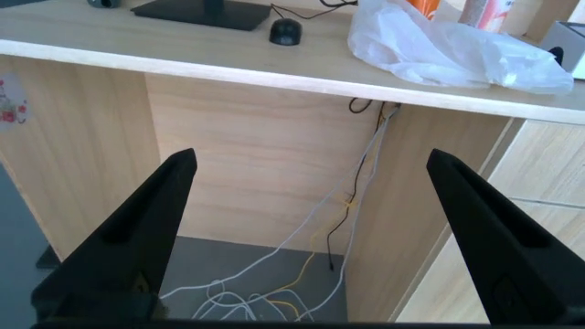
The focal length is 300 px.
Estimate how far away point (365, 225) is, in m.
0.930
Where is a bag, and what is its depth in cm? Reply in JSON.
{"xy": [457, 47], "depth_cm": 33.8}
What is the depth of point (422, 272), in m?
0.564
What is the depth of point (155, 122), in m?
0.899
